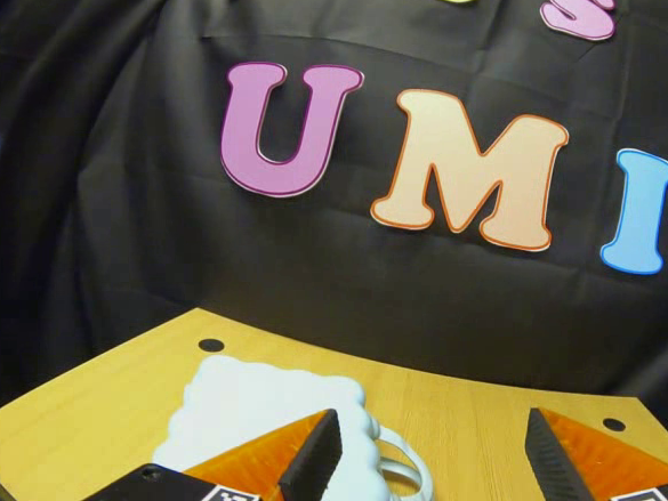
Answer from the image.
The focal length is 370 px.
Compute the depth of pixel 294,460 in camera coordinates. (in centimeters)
Its depth is about 10.3 centimeters.

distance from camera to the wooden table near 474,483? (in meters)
Looks like 0.376 meters.

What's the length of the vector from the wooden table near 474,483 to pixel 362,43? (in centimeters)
Roughly 87.4 centimeters in a straight line.

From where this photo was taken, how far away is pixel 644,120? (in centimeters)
50.0 centimeters.

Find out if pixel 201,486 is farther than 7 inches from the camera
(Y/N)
N

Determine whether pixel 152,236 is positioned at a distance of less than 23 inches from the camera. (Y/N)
N

